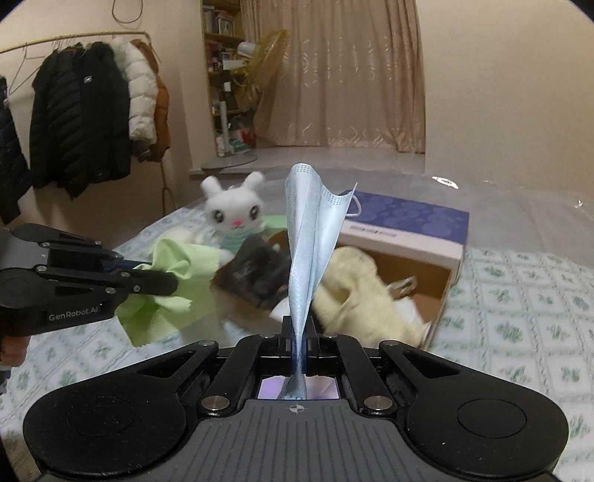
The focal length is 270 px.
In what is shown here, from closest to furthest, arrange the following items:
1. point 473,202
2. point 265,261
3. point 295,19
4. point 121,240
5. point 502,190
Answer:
point 265,261 < point 473,202 < point 502,190 < point 121,240 < point 295,19

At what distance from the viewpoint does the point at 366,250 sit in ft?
1.520

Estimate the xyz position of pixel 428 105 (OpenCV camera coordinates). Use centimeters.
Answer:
(58.7, -67.2, 99.8)

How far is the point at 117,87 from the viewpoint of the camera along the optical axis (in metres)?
0.842

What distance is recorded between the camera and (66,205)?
1058mm

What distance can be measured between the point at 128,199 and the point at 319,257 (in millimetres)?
1674

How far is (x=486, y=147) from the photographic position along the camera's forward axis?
0.956 metres

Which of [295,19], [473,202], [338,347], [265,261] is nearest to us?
[338,347]

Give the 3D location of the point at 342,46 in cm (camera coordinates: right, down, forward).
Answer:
(33.8, -155.3, 160.1)

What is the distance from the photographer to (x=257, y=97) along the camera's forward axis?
2.052 metres

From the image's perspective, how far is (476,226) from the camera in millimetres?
634

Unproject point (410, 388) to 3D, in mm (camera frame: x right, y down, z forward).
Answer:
(30, 34, 62)

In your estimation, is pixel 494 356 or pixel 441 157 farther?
pixel 441 157

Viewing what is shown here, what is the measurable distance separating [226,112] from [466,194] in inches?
59.39

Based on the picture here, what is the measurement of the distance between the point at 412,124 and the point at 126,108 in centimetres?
171.2

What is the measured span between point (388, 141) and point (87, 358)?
209.0cm

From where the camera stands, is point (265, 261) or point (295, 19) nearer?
point (265, 261)

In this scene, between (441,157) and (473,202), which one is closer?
(473,202)

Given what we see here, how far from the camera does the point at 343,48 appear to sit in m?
1.606

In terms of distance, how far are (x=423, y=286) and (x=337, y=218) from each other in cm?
32.5

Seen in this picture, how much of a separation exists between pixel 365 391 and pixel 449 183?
1.135m

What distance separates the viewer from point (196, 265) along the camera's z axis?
7.61 inches

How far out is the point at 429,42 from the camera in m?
0.838
